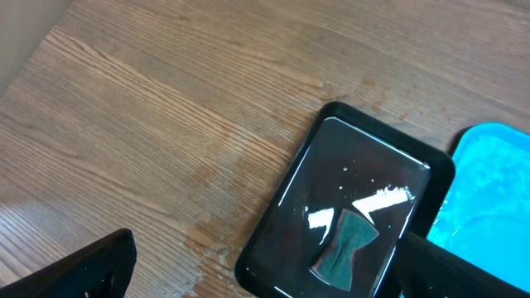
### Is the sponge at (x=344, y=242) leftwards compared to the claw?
No

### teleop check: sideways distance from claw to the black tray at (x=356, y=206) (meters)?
Approximately 0.125 meters right.

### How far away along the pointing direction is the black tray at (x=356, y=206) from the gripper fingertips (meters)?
That'd be 0.229 meters.

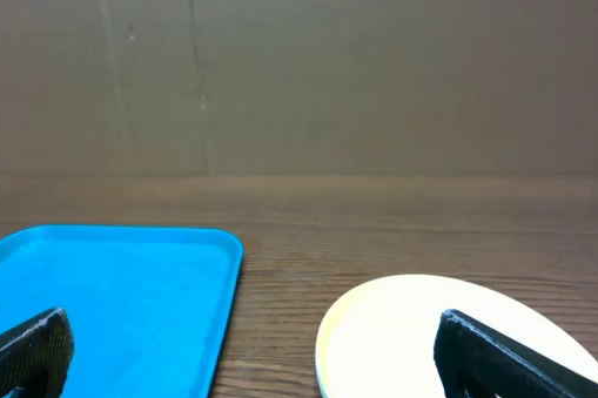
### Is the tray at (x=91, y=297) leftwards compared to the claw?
Yes

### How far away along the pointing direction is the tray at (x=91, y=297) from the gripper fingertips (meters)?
That'd be 0.227 meters.

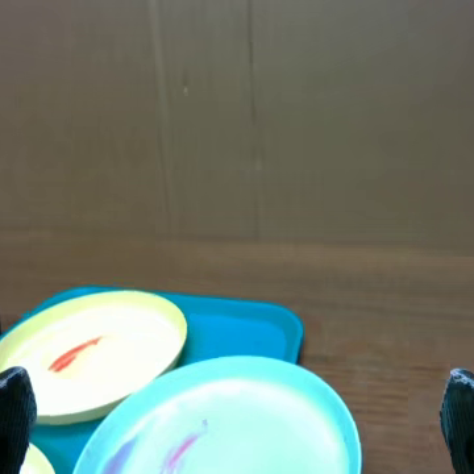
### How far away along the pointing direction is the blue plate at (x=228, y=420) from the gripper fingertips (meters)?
That'd be 0.162 meters.

